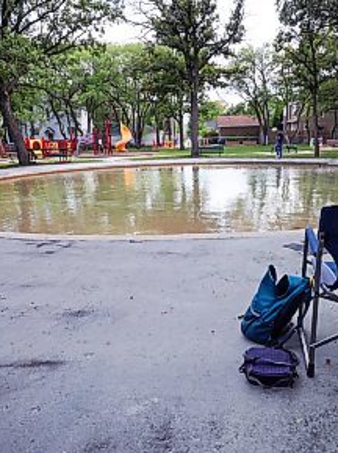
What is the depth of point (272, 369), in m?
2.285
